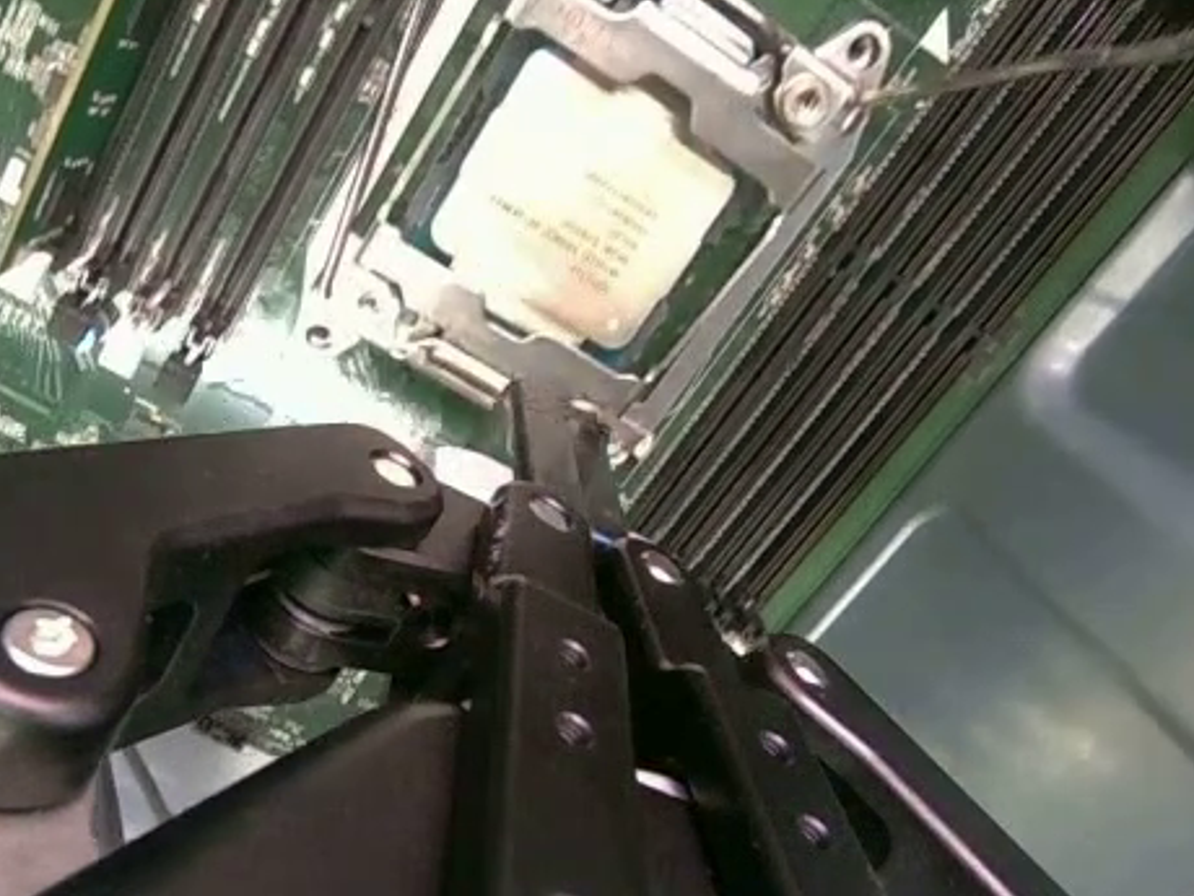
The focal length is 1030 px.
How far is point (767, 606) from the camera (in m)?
0.23
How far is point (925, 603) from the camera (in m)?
0.20
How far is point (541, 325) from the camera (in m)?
0.20
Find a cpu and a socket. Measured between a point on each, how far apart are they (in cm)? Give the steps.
Cpu: at (582, 209), depth: about 18.4 cm
Socket: at (668, 27), depth: about 17.3 cm
Gap across the image: about 3.1 cm
Depth gap = 18.4 - 17.3 = 1.1 cm
Distance = sqrt(gap across the image^2 + depth gap^2) = sqrt(3.1^2 + 1.1^2) = 3.3 cm
